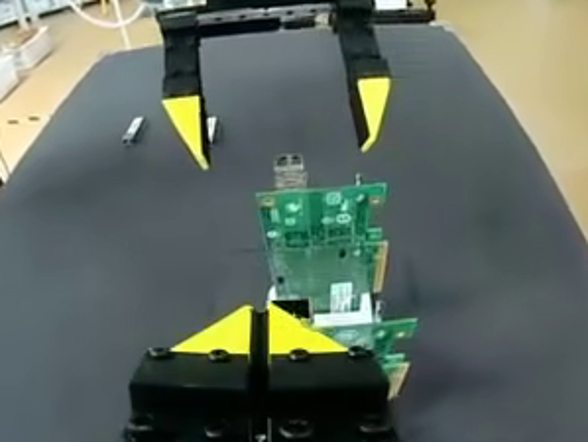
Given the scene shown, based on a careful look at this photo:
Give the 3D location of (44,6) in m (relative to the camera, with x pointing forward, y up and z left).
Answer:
(3.524, 2.285, 2.774)

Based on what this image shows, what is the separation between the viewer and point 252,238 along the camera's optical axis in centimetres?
37.8

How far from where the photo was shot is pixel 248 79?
1.900 feet

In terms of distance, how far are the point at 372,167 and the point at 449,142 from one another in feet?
0.329

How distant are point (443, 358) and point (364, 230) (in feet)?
0.436

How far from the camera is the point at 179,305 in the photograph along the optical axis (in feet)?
1.091

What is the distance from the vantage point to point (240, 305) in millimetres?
330

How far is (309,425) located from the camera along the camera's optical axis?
2.91 inches

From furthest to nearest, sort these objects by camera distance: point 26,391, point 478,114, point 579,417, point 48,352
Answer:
point 478,114 → point 48,352 → point 26,391 → point 579,417

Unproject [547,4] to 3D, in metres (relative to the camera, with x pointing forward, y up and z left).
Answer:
(2.561, 1.654, -2.099)

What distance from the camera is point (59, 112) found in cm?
58.0

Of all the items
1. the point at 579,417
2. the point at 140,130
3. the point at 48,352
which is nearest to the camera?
the point at 579,417

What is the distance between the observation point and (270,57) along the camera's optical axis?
620 mm

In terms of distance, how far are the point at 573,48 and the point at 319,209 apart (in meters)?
2.785

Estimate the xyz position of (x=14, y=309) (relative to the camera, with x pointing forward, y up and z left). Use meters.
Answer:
(0.330, -0.096, 0.266)

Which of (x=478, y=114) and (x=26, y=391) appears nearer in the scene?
(x=26, y=391)

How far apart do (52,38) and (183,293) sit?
12.873 feet

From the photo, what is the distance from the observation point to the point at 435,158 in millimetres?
427

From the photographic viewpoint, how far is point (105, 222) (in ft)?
1.331

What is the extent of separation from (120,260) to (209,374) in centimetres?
32.5

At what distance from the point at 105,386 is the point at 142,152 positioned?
298 millimetres

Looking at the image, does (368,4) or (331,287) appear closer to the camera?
(368,4)

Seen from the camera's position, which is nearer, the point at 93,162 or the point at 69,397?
the point at 69,397
